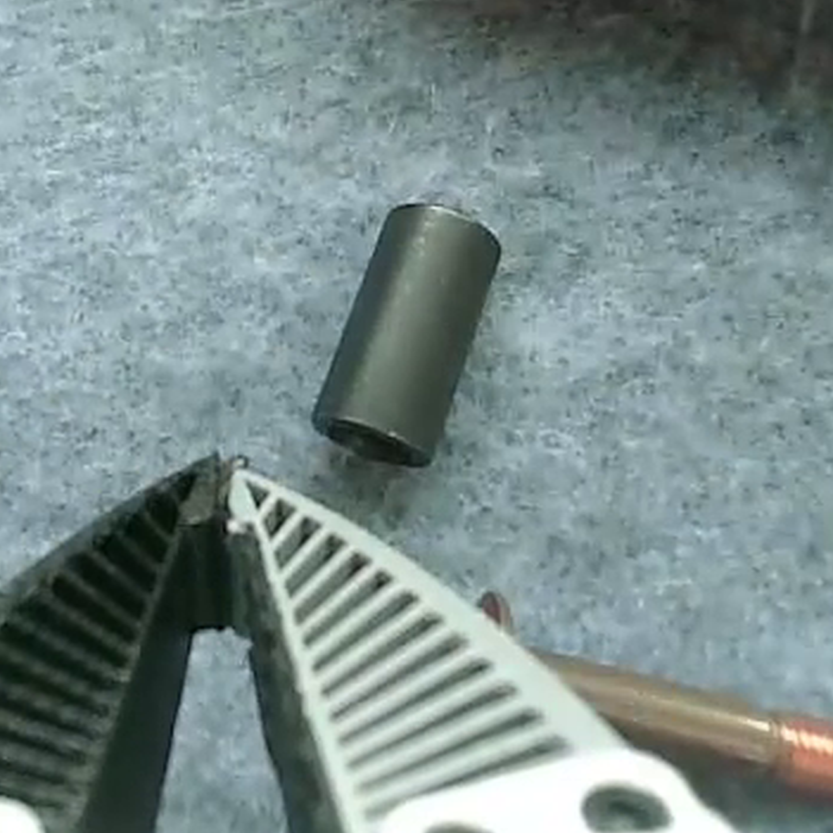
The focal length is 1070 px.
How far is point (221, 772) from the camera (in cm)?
14.5
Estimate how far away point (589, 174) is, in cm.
16.8
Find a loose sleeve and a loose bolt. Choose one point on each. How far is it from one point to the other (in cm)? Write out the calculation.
Loose sleeve: at (409, 335), depth ≈ 14.6 cm
Loose bolt: at (744, 736), depth ≈ 13.7 cm
Offset in the image plane ≈ 6.6 cm
Depth offset = 14.6 - 13.7 = 0.9 cm
Straight-line distance = √(offset in the image plane² + depth offset²) = √(6.6² + 0.9²) = 6.7 cm
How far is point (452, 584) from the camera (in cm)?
15.1
